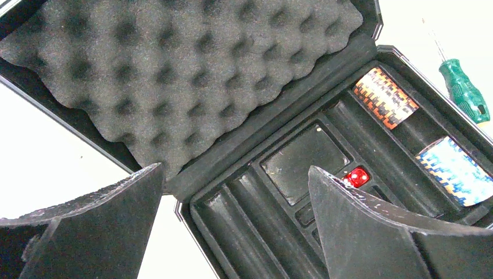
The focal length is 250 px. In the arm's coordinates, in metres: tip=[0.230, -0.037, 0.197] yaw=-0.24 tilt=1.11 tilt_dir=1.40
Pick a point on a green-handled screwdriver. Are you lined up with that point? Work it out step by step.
Green-handled screwdriver: at (466, 95)
Where the gripper would land, going straight down: (259, 184)
Error right in the picture ≈ 0.244 m
Error up in the picture ≈ 0.103 m
Picture right, in the arm's axes = (cos(yaw), sin(yaw)) = (cos(-0.24), sin(-0.24)) = (0.971, -0.238)
Picture up, in the arm's axes = (-sin(yaw), cos(yaw)) = (0.238, 0.971)
Move = error right × picture right + error up × picture up = 0.244 × (0.971, -0.238) + 0.103 × (0.238, 0.971) = (0.261, 0.042) m
Goal = tip + move = (0.230, -0.037) + (0.261, 0.042) = (0.491, 0.005) m
Distance to move = √(0.261² + 0.042²) = 0.264 m
Lined up (within 0.02 m)? 0.264 ≥ 0.02, so no
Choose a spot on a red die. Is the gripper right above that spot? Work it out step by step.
Red die: at (356, 177)
Where the gripper would land, going straight down: (259, 184)
Error right in the picture ≈ 0.113 m
Error up in the picture ≈ 0.008 m
Picture right, in the arm's axes = (cos(yaw), sin(yaw)) = (cos(-0.24), sin(-0.24)) = (0.971, -0.238)
Picture up, in the arm's axes = (-sin(yaw), cos(yaw)) = (0.238, 0.971)
Move = error right × picture right + error up × picture up = 0.113 × (0.971, -0.238) + 0.008 × (0.238, 0.971) = (0.112, -0.019) m
Goal = tip + move = (0.230, -0.037) + (0.112, -0.019) = (0.342, -0.056) m
Distance to move = √(0.112² + (-0.019)²) = 0.114 m
Lined up (within 0.02 m)? 0.114 ≥ 0.02, so no
